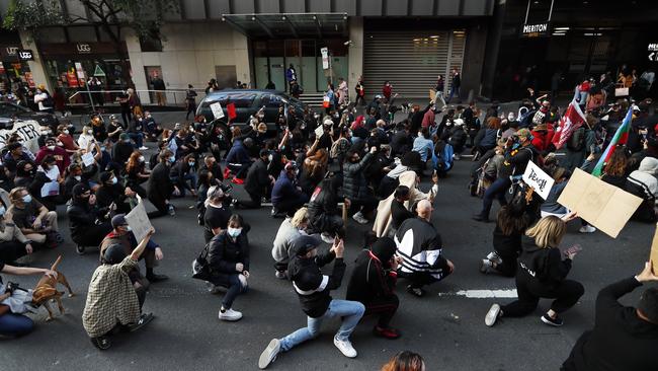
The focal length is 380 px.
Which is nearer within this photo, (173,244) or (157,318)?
(157,318)

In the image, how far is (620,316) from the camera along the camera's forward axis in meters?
3.02

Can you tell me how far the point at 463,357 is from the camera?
4.37m

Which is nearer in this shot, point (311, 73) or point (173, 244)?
point (173, 244)

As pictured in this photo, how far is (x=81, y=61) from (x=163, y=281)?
20.9 m

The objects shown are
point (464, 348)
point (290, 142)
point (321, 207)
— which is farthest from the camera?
point (290, 142)

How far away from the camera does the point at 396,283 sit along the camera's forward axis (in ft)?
18.5

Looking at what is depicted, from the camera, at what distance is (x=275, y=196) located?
297 inches

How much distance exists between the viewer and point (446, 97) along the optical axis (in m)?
21.2

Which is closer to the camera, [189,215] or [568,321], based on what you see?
[568,321]

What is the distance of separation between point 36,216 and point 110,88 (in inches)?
685

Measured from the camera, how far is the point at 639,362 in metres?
2.87

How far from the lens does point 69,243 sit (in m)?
7.07

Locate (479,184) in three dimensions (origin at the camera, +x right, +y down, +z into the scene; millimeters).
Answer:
(3495, -12, 8742)

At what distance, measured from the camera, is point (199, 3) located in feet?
60.8

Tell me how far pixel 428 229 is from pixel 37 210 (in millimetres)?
6822

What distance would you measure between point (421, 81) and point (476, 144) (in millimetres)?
12295

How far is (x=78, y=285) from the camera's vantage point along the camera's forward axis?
230 inches

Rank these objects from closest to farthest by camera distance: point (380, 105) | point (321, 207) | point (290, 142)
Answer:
point (321, 207)
point (290, 142)
point (380, 105)

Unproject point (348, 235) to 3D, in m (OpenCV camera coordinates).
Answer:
(0.38, 0.97, 7.27)

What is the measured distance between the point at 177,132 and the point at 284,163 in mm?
3577

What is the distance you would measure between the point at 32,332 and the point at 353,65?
18814mm

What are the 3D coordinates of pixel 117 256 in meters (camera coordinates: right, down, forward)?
(-2.46, 0.83, 4.38)
